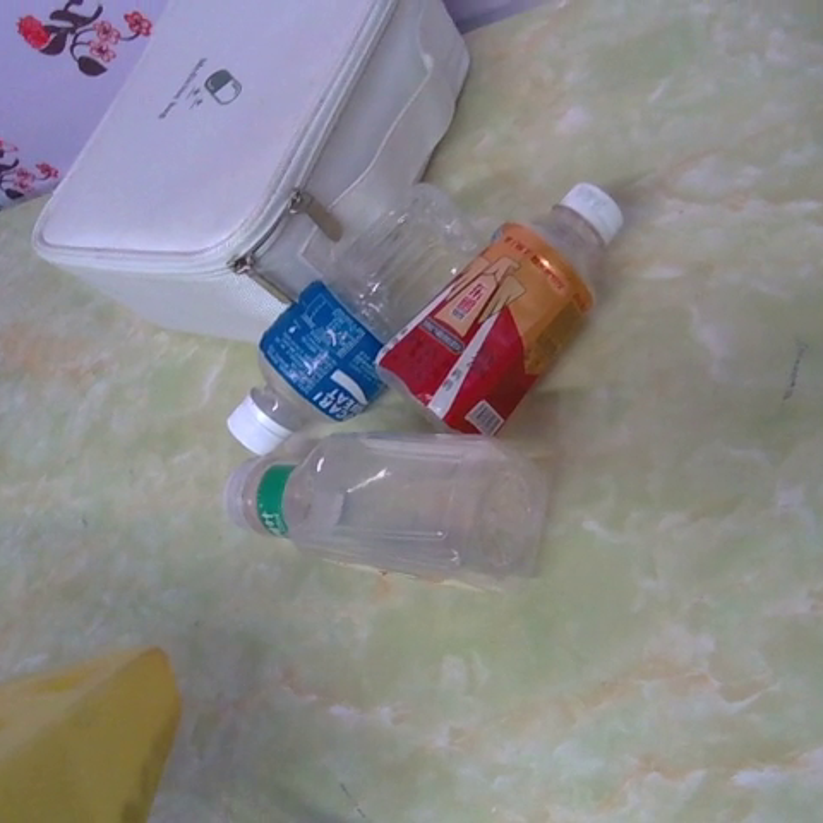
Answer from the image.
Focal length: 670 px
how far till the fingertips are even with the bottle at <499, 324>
21 cm
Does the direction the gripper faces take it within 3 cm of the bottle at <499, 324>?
yes
